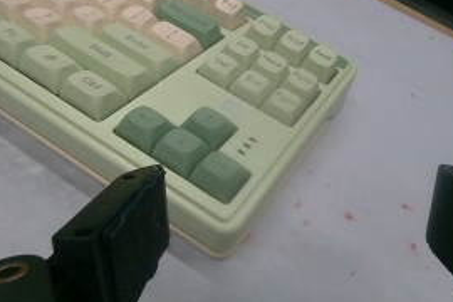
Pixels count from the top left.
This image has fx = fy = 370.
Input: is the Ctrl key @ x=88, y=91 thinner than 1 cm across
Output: No
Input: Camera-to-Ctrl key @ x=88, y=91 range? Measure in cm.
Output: 15.2
